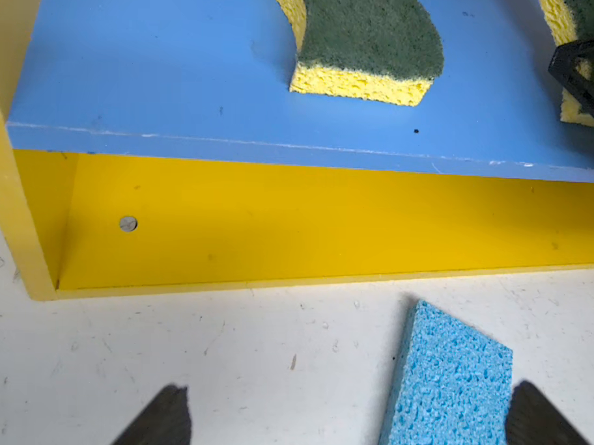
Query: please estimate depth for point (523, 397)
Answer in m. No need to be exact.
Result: 0.09
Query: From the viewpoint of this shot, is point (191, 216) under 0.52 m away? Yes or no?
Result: yes
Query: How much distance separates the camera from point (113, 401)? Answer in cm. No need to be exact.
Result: 25
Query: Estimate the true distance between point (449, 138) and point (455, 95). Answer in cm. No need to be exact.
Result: 3
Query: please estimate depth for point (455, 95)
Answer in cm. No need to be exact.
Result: 21
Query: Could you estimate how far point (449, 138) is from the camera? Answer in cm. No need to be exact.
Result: 19
